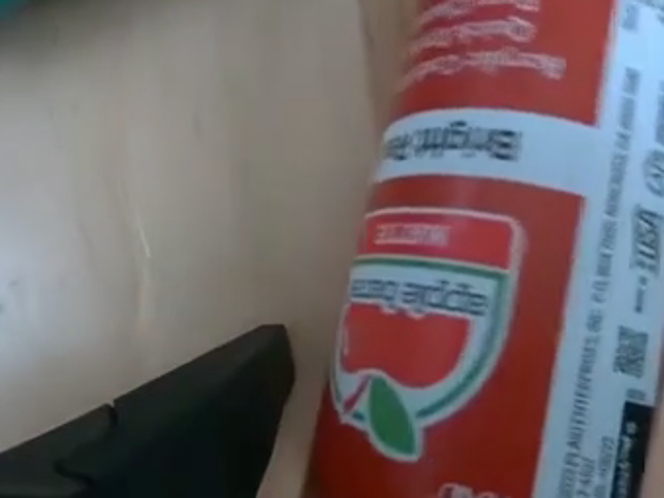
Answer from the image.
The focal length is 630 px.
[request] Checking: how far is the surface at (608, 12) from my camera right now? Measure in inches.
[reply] 3.0
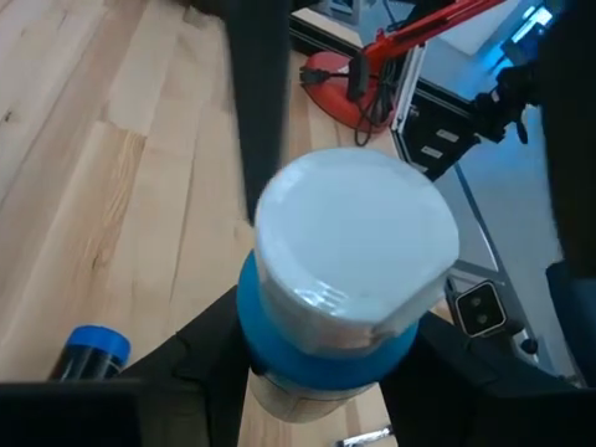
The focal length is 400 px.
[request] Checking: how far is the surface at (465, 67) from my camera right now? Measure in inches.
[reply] 155.7
